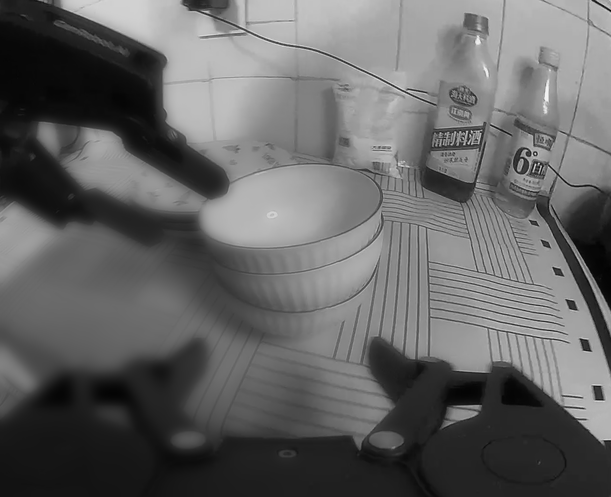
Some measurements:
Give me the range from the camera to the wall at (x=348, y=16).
About 39.3 cm
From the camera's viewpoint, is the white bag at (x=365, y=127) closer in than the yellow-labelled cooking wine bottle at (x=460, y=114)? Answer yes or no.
No
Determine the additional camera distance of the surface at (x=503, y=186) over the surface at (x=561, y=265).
About 8.4 cm
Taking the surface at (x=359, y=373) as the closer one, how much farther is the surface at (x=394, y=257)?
About 10.6 cm
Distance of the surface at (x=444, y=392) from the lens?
About 7.5 cm
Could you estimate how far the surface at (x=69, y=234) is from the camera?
About 32.2 cm
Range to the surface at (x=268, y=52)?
About 45.2 cm
